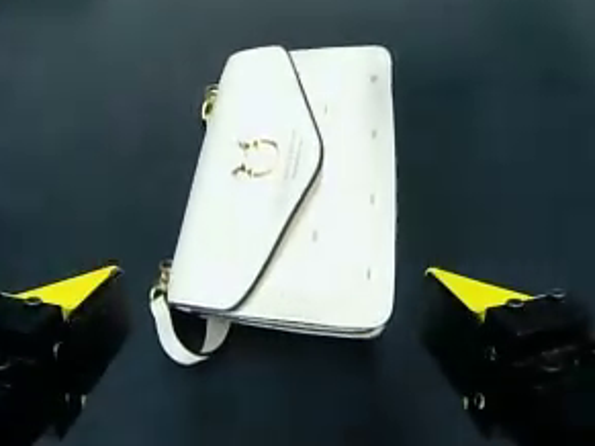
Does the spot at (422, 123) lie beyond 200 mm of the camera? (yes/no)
Yes

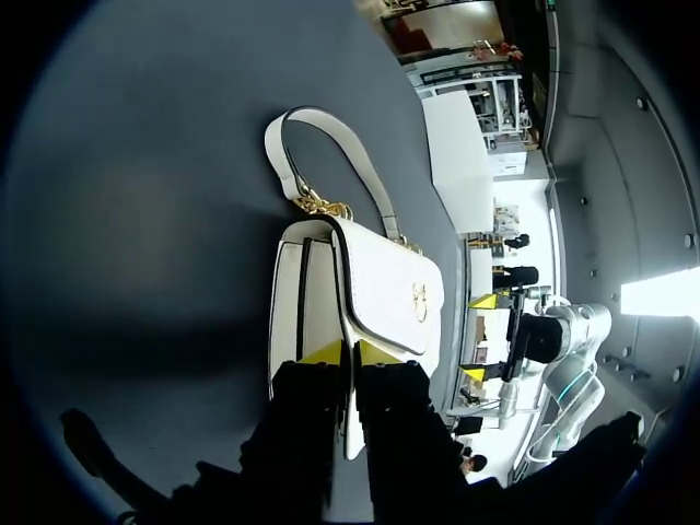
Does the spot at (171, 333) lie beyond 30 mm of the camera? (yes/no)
Yes

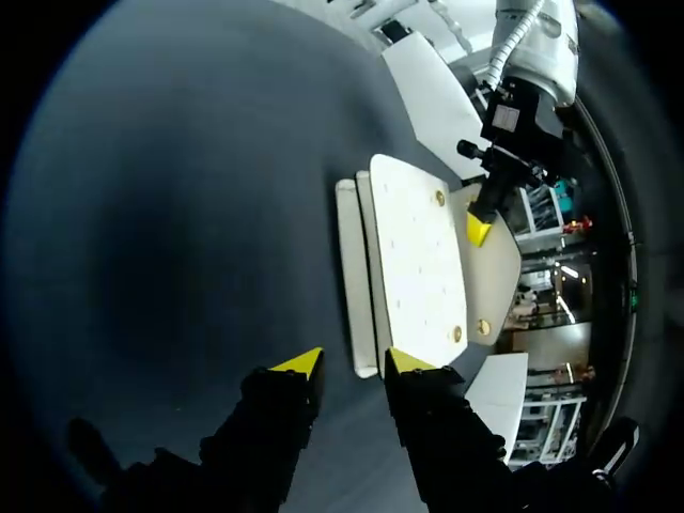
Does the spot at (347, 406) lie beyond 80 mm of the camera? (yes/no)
Yes

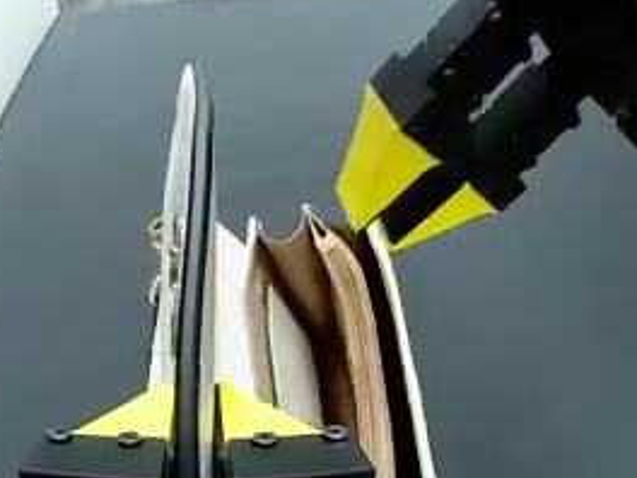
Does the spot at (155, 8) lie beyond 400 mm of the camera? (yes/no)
Yes

